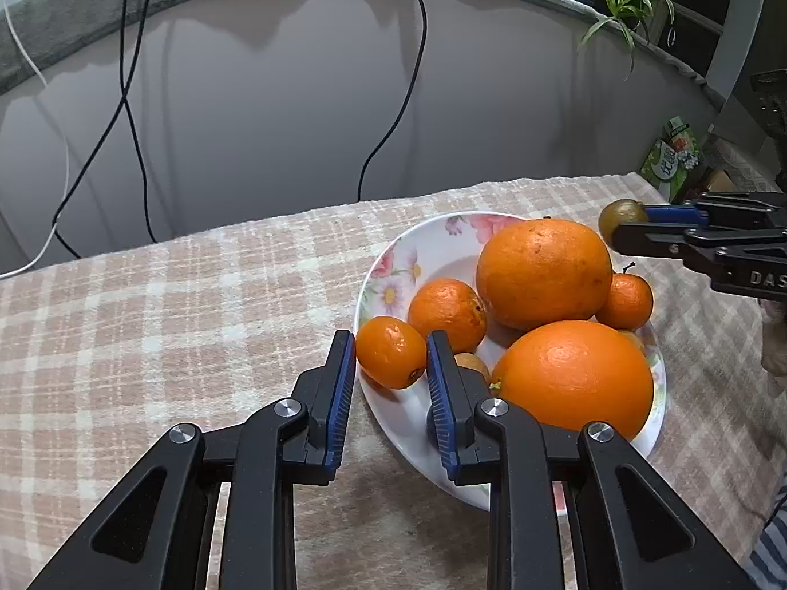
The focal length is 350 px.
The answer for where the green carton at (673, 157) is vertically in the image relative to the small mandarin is up.
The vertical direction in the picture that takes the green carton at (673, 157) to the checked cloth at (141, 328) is down.
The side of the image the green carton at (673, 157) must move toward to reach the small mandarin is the left.
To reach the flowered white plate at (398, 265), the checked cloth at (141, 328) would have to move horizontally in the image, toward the right.
